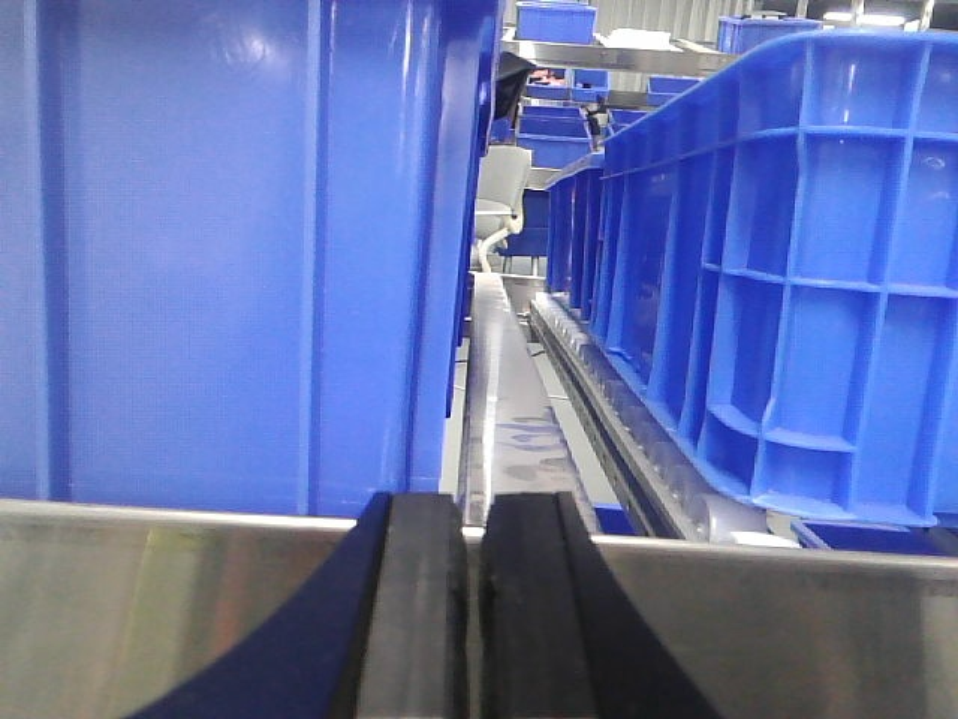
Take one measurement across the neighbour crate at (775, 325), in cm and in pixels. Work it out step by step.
Actual size ≈ 16.1 cm
Endpoints: (775, 41), (775, 508)
Size in pixels = 508 - 41 = 467 px
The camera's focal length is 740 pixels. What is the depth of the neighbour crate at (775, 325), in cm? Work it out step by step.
Distance from the camera = focal length × actual size / size in pixels = 740 × 16.1 / 467 = 25.5 cm
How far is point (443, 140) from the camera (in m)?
0.22
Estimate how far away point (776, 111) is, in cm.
26.1
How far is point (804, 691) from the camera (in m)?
0.20
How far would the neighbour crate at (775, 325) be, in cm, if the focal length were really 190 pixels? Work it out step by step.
Distance from the camera = focal length × actual size / size in pixels = 190 × 16.1 / 467 = 6.6 cm
